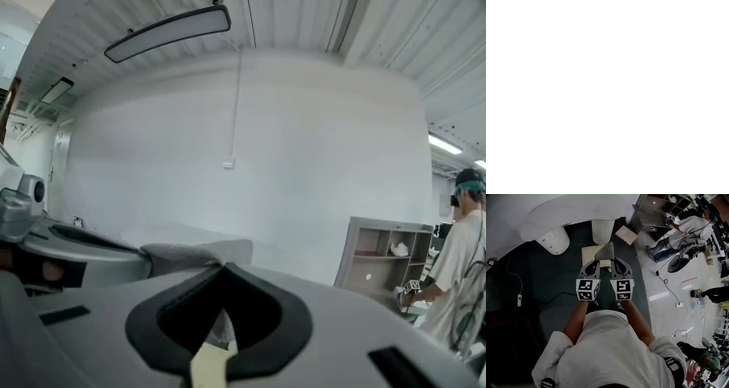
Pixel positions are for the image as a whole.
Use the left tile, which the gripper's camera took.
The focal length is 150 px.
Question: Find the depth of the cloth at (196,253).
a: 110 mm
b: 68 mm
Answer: a

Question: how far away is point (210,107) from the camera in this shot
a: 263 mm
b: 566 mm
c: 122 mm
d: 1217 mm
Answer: d

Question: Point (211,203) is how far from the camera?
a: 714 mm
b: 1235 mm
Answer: b

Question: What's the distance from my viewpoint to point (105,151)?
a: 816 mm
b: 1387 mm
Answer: b

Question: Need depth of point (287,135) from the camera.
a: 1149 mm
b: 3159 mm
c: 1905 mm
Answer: a

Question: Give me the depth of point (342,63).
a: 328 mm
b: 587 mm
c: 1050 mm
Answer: c

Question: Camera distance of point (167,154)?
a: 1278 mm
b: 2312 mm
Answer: a

